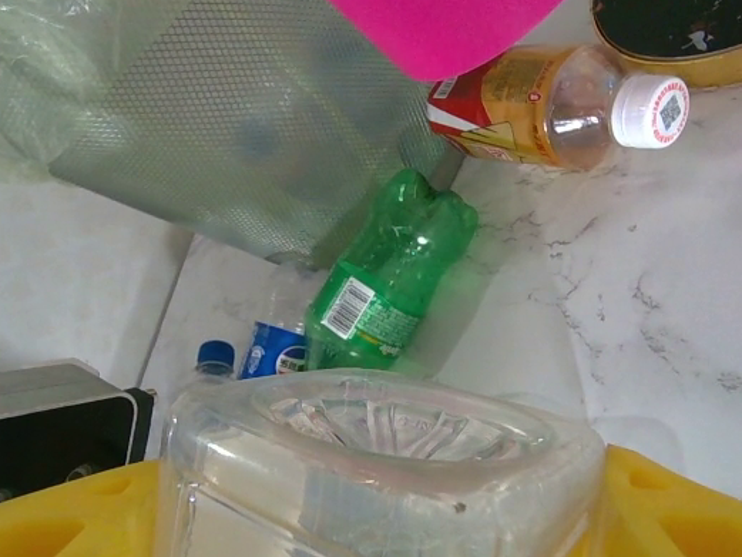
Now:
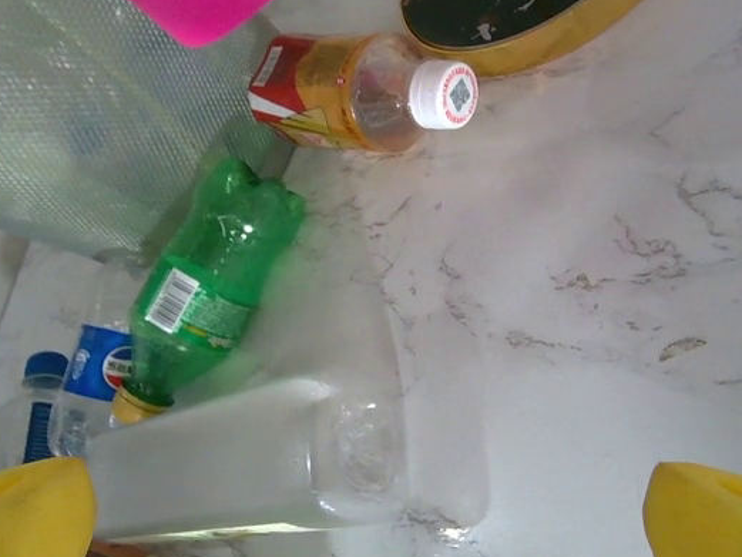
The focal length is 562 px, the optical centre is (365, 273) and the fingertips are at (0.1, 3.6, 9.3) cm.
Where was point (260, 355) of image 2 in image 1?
[427, 365]
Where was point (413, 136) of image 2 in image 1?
[604, 152]
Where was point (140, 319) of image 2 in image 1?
[316, 323]
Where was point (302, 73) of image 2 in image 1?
[489, 87]
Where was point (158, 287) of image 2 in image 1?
[335, 293]
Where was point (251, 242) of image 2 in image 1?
[425, 254]
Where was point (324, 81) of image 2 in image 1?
[515, 97]
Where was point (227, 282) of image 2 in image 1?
[400, 293]
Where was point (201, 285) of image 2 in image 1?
[376, 295]
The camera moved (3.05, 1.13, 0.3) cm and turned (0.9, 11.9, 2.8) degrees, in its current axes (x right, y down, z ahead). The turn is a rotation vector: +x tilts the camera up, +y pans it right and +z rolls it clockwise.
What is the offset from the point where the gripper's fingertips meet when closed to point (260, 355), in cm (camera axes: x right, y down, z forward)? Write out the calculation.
In image 1: (427, 365)
Lens distortion: small
Corrected for the turn = (427, 365) rotated by (-0.9, -11.9, -2.8) degrees = (315, 374)
Disparity in x = 315 − 260 = 55 px
Pixels from centre = 315 − 365 = -50 px
Depth = (focal length × move right − pixels from centre × move ahead) / disparity = (562 × 3.05 − (-50) × 0.3) / 55 = (1714.1 − (-15)) / 55 = 1729.1 / 55 = 31.4 cm
Right of the camera = (x − centre x) × depth / focal length = (260 − 365) × 31.4 / 562 = -5.9 cm
Down from the camera = (y − centre y) × depth / focal length = (355 − 273) × 31.4 / 562 = 4.6 cm
Offset = (right, down, depth) − fingertips = (-5.9, 4.6, 31.4) − (0.1, 3.6, 9.3) = (-6.0, 1.0, 22.1) cm
Would closing now pinch that exact spot? no
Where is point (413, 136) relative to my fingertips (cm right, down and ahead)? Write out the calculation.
In image 1: (604, 152)
Lens distortion: small
Corrected for the turn = (604, 152) rotated by (-0.9, -11.9, -2.8) degrees = (470, 160)
Disparity in x = 470 − 413 = 57 px
Pixels from centre = 470 − 365 = 105 px
Depth = (focal length × move right − pixels from centre × move ahead) / disparity = (562 × 3.05 − 105 × 0.3) / 57 = (1714.1 − 31.5) / 57 = 1682.6 / 57 = 29.5 cm
Right of the camera = (x − centre x) × depth / focal length = (413 − 365) × 29.5 / 562 = 2.5 cm
Down from the camera = (y − centre y) × depth / focal length = (136 − 273) × 29.5 / 562 = -7.2 cm
Offset = (right, down, depth) − fingertips = (2.5, -7.2, 29.5) − (0.1, 3.6, 9.3) = (2.4, -10.8, 20.2) cm
Would closing now pinch that exact spot? no
